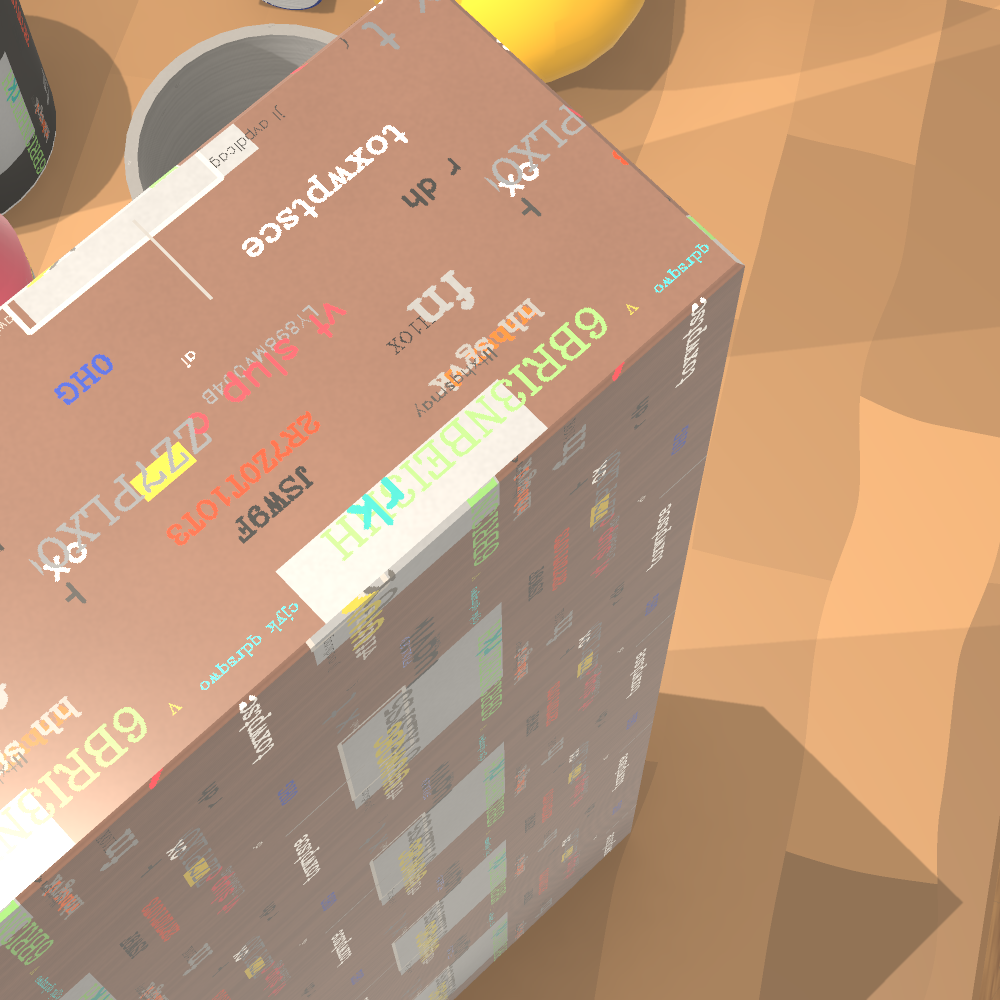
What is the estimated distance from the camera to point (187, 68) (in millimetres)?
551

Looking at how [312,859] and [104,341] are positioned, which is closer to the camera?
[104,341]

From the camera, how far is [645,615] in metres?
0.399

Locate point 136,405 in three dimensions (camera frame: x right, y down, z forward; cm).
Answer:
(-4.3, -1.1, 28.2)

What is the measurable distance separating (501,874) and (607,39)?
24.1cm

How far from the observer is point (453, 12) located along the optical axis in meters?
0.301

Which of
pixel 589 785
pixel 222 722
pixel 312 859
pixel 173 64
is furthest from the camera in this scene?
pixel 173 64

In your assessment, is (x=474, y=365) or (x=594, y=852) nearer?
(x=474, y=365)

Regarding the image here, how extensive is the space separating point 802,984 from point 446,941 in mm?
112

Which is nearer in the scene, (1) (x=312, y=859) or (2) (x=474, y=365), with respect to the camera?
(2) (x=474, y=365)

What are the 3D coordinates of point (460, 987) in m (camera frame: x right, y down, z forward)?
(-0.009, 0.115, 0.556)

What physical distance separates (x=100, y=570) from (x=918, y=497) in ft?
1.207

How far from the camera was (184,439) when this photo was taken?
0.280 metres

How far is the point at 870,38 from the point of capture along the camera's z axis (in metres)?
0.657

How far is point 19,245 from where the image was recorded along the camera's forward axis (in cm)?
55.2

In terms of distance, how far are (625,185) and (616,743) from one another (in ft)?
0.651

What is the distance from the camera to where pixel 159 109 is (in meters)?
0.550

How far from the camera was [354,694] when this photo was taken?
0.300 meters

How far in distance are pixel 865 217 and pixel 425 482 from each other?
38.2 cm

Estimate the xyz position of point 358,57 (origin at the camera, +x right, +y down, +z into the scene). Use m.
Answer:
(-0.018, -0.056, 0.298)

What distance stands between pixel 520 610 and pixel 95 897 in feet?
0.259

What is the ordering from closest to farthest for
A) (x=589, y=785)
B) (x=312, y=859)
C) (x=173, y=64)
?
(x=312, y=859)
(x=589, y=785)
(x=173, y=64)

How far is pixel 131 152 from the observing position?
1.776 ft
